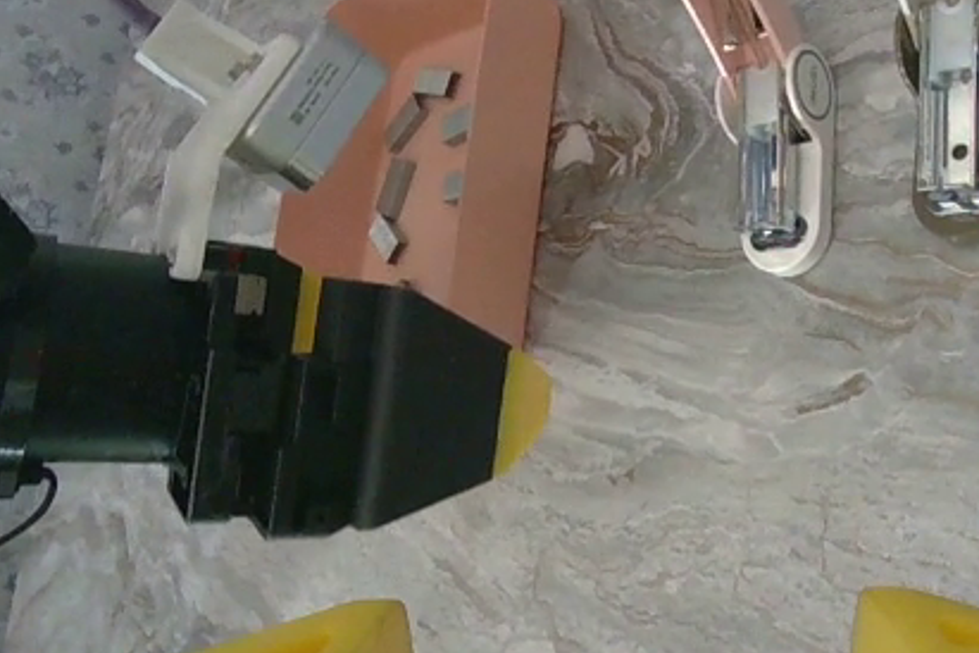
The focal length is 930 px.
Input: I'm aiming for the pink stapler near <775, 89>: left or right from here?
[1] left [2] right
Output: 2
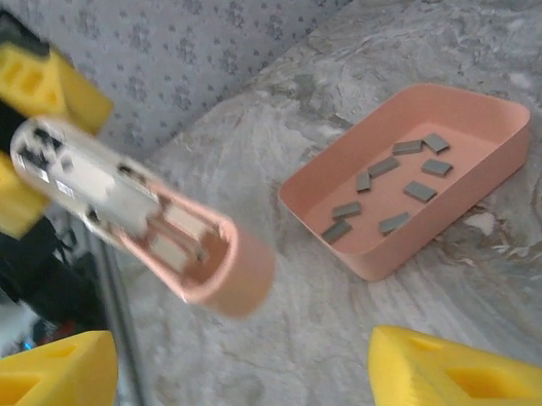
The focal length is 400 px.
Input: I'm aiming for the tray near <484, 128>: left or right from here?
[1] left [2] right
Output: 2
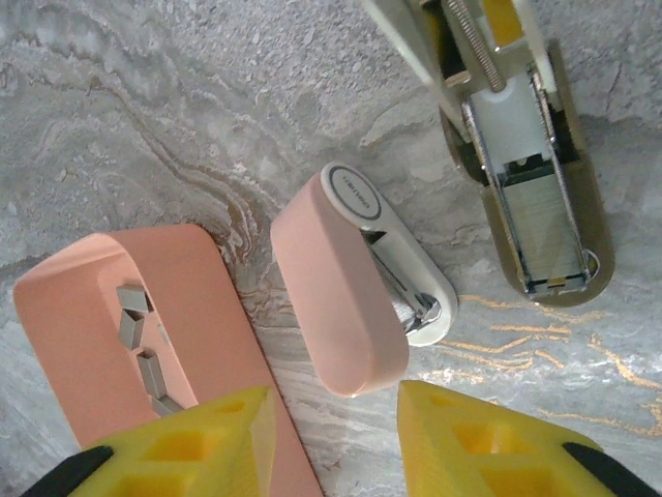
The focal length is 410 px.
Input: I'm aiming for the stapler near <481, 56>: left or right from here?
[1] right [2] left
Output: 1
